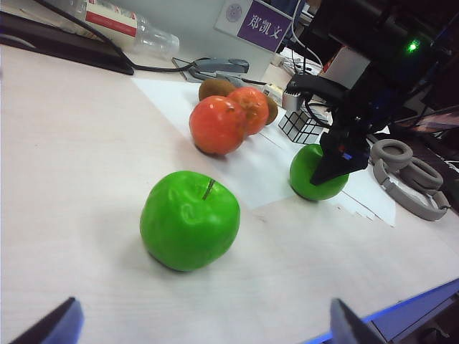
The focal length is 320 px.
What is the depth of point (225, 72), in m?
0.671
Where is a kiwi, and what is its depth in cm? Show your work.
Pixel: (212, 86)
Edges: (199, 90), (232, 85)
Span in the image = √((232 − 199)² + (90 − 85)²) = 33 px
Physical span ≈ 5.8 cm
Depth = focal length × physical span / span in the image = 320 × 5.8 / 33 = 56.2 cm
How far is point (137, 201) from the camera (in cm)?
31.3
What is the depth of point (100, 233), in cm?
26.6
